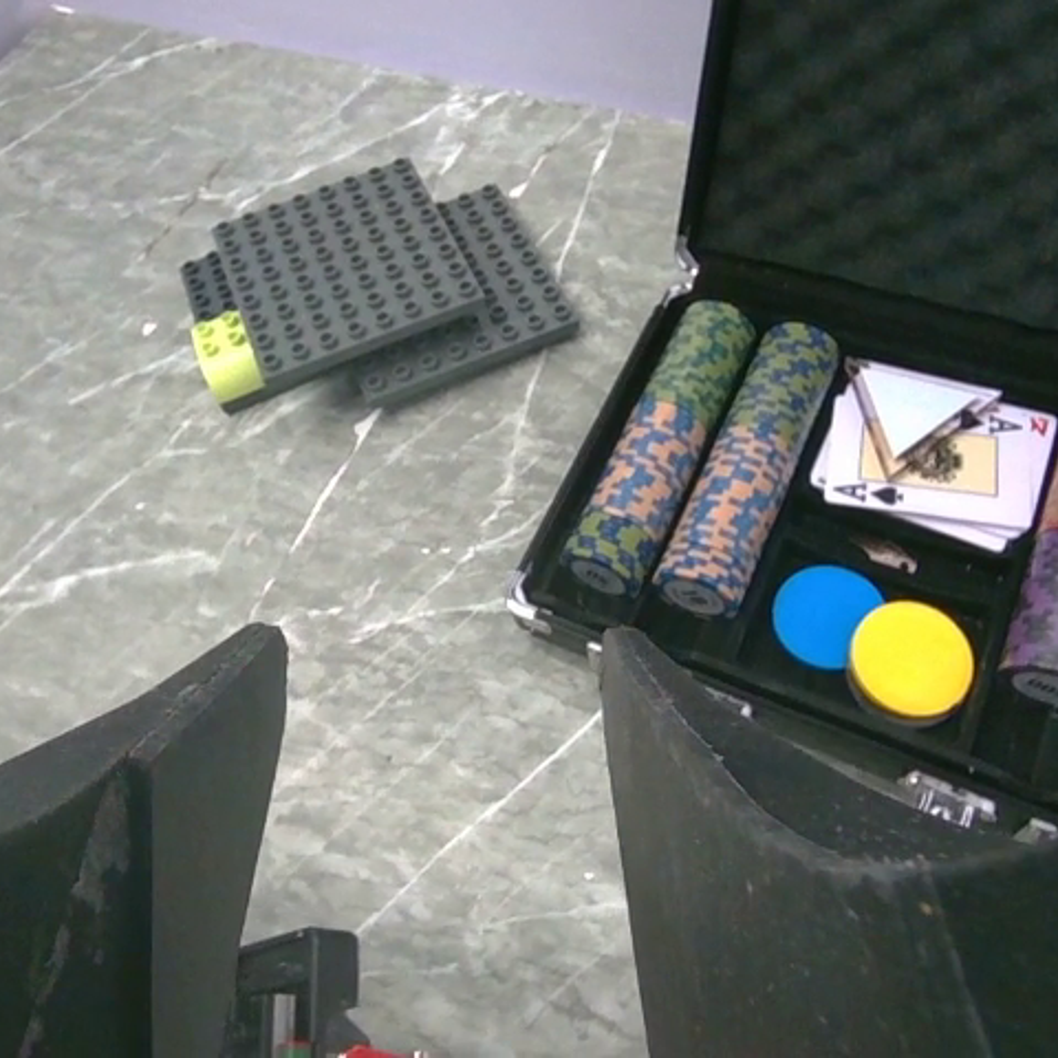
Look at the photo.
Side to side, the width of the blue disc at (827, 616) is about 3.7 cm.
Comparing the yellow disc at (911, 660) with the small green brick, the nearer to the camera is the yellow disc.
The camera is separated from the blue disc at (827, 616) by 43.1 cm.
